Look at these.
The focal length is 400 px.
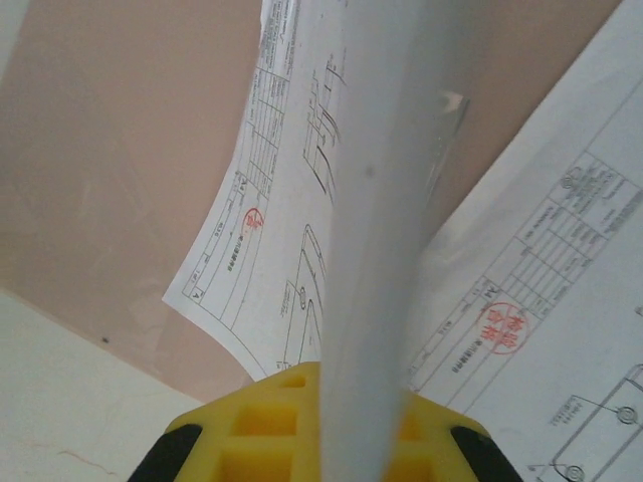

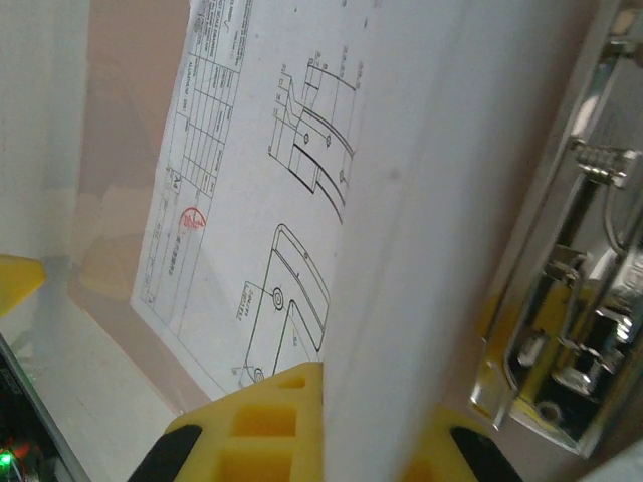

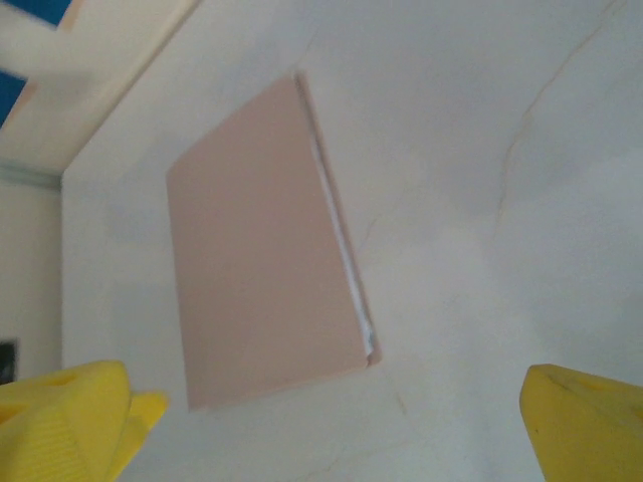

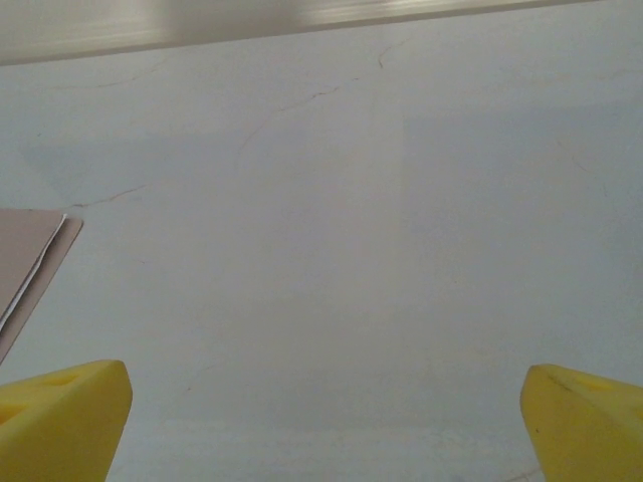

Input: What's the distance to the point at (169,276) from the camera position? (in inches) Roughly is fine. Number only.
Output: 8
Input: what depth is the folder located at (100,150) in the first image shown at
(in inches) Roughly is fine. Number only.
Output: 10
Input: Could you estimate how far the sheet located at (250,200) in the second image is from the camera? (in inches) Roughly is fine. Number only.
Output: 6
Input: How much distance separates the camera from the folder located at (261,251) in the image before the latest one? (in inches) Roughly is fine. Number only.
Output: 16
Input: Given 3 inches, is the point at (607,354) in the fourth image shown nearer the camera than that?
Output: No
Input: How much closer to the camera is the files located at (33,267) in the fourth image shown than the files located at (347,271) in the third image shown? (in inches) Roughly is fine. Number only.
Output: 4
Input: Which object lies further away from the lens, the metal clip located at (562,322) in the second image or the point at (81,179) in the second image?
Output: point at (81,179) in the second image
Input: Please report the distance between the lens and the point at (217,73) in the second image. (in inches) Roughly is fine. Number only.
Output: 6
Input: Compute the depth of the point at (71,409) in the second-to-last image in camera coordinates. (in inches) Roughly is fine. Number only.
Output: 3
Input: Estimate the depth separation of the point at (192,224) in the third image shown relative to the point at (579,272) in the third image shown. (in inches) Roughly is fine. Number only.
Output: 11
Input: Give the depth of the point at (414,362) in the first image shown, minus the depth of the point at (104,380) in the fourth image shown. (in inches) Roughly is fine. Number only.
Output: 4
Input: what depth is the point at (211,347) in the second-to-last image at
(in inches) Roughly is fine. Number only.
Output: 18
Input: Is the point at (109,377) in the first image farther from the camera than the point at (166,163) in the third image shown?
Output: No
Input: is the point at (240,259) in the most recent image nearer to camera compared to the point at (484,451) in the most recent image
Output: No
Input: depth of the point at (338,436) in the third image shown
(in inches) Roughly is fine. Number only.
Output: 13
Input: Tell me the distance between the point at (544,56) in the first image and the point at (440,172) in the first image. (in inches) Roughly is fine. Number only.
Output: 3
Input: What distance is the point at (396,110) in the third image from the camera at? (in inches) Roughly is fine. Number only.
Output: 13
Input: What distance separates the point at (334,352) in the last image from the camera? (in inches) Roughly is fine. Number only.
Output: 7
